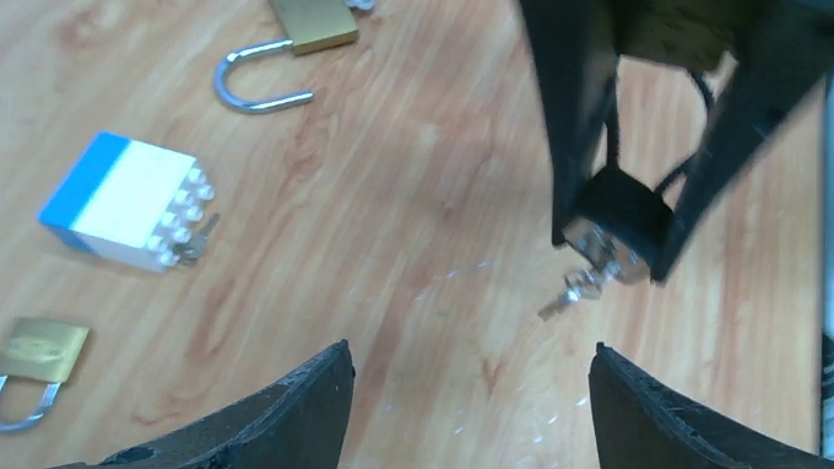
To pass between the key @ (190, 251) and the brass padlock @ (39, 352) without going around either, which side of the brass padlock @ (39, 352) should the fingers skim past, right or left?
Right.
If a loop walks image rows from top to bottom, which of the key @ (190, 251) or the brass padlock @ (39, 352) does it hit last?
The brass padlock.
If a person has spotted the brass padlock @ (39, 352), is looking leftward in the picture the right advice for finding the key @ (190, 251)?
No.
